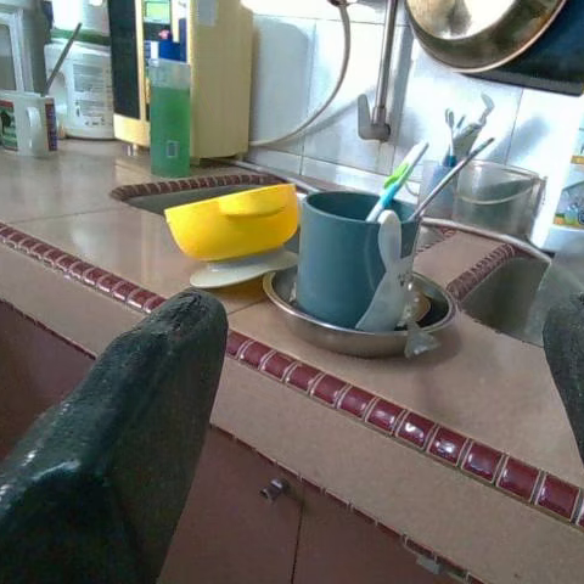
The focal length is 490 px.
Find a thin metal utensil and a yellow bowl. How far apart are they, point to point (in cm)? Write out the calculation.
Thin metal utensil: at (78, 27), depth ≈ 92.7 cm
Yellow bowl: at (248, 222), depth ≈ 36.5 cm
Difference in the image plane ≈ 63.2 cm
Depth difference = 92.7 - 36.5 = 56.2 cm
Straight-line distance = √(difference in the image plane² + depth difference²) = √(63.2² + 56.2²) = 84.6 cm
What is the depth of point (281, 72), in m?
0.924
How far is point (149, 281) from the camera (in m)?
0.403
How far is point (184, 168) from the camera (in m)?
0.793
